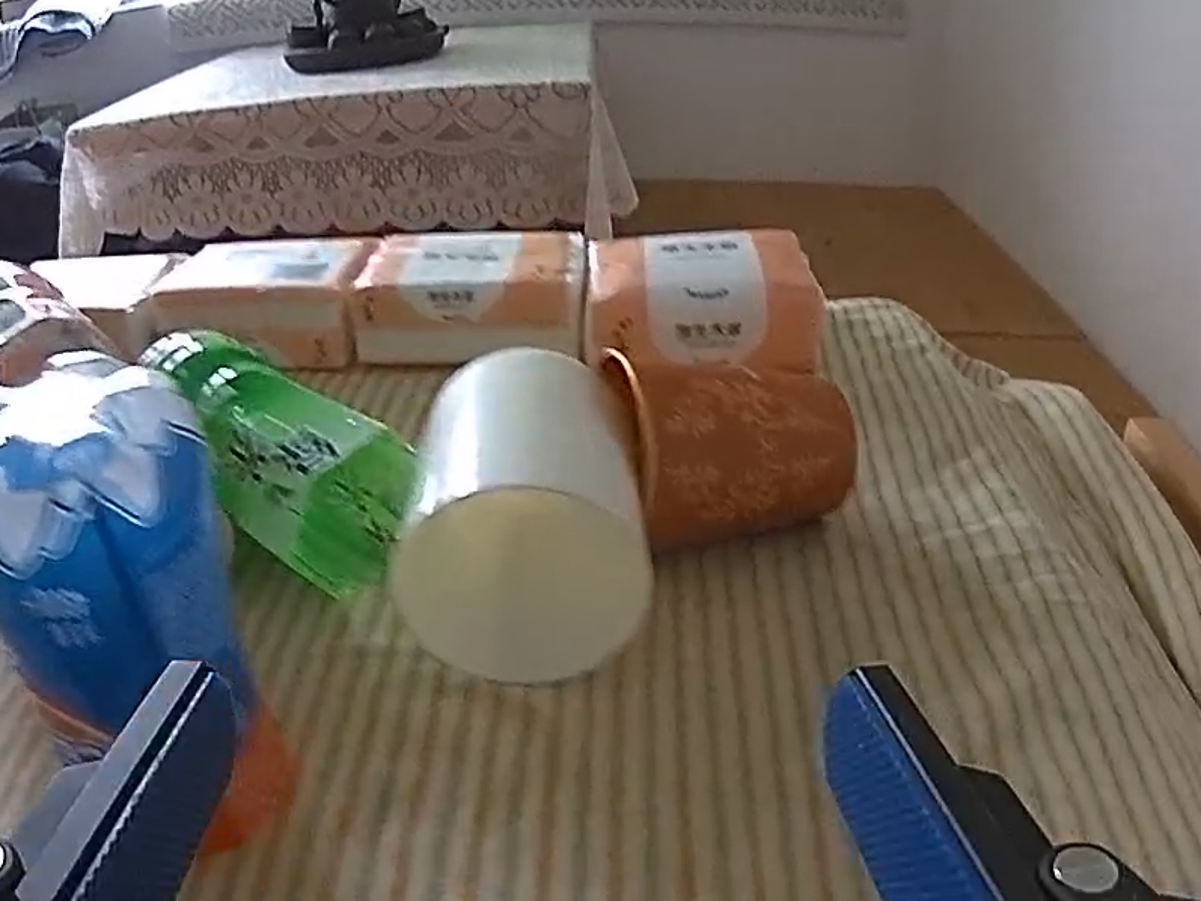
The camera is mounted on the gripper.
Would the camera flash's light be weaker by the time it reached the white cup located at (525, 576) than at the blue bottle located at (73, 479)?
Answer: yes
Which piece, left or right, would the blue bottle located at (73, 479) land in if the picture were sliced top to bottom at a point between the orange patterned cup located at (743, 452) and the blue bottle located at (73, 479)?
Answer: left
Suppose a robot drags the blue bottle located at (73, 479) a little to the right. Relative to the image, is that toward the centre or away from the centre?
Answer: toward the centre
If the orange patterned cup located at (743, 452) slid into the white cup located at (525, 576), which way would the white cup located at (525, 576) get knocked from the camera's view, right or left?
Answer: left
